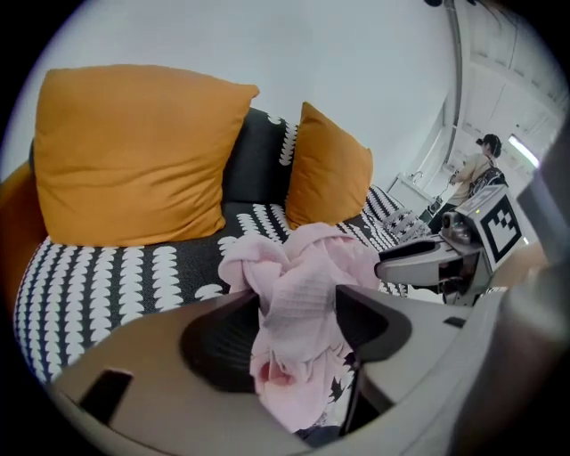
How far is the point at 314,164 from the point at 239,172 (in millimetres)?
233

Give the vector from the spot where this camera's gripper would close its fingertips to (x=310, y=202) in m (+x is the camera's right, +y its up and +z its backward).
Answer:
(0.056, 0.127, -0.303)

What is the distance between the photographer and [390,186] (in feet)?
4.553

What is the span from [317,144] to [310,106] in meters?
0.114

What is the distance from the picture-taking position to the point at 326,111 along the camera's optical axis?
19.47 inches

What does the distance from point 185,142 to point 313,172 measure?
1.064ft

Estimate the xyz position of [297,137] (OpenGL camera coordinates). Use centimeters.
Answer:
(2.4, 26.8, -36.1)

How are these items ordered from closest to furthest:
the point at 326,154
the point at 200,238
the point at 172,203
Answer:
the point at 172,203, the point at 200,238, the point at 326,154

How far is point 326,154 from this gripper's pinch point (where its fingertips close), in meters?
0.382

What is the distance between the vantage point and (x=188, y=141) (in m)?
0.184

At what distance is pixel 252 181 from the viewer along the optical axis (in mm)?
425

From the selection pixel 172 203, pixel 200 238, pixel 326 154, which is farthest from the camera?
pixel 326 154

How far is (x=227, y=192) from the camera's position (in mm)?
406

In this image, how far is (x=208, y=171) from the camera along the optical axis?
0.806 feet

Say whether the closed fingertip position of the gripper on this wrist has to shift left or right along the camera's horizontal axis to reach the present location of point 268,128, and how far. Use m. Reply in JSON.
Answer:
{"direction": "left", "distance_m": 0.074}

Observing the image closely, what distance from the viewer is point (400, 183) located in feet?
4.452

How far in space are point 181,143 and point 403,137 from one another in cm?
154.1

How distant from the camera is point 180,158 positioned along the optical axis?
7.42 inches

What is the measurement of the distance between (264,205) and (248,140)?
22.6 centimetres

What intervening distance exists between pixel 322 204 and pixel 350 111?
584 mm

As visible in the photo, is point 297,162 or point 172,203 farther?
point 297,162

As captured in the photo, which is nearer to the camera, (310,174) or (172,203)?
(172,203)

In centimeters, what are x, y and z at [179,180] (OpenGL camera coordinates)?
(-20.6, 8.6, -20.2)

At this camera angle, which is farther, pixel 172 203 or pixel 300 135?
pixel 300 135

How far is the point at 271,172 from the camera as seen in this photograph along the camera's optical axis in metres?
0.438

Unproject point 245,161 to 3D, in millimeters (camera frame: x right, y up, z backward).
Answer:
(-137, 199, -378)
